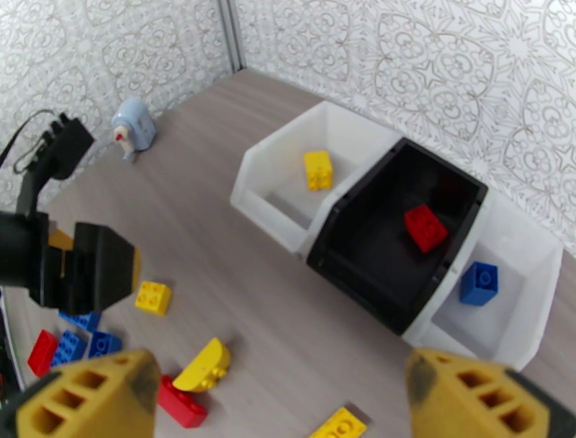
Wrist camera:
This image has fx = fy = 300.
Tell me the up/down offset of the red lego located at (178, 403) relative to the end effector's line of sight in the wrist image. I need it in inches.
6.4in down
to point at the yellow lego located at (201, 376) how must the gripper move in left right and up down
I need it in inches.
3.1in left / 5.8in down
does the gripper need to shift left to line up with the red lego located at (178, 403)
yes
